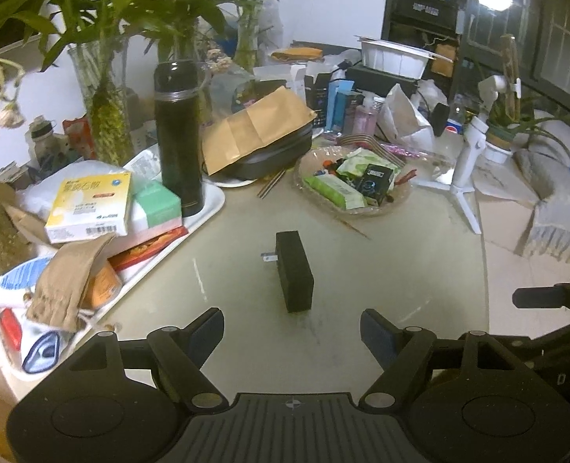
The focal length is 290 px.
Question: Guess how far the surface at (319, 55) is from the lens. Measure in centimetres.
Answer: 84.4 centimeters

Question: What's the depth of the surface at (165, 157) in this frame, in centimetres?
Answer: 39.0 centimeters

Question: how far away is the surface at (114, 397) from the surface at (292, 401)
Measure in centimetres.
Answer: 4.4 centimeters

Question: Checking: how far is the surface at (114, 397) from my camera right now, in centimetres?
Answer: 5.4 centimeters

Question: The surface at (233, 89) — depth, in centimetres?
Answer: 64.1 centimeters

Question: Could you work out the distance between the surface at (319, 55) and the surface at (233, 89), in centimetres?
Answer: 39.5 centimeters

